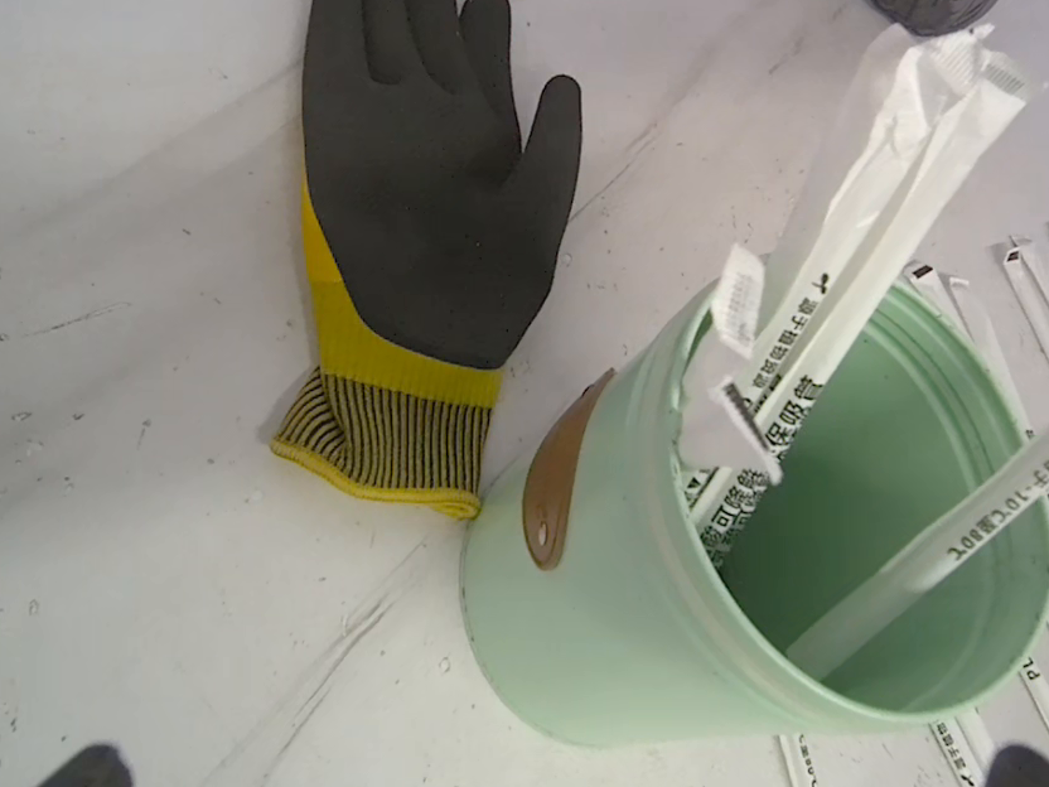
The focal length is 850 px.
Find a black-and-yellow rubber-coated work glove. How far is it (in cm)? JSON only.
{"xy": [430, 206], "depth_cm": 33.9}
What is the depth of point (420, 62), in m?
0.360
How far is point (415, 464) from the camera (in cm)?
30.2
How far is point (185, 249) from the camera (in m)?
0.312
